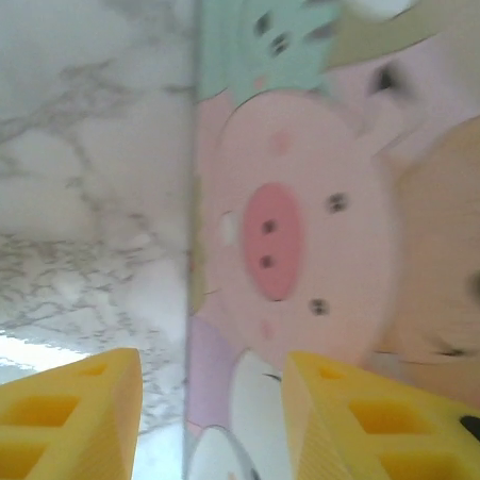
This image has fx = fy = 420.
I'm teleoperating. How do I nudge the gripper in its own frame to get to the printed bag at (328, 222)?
The gripper should go 2.3 centimeters right, 3.5 centimeters up and 0.7 centimeters forward.
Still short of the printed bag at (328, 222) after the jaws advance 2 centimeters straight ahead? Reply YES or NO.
NO.
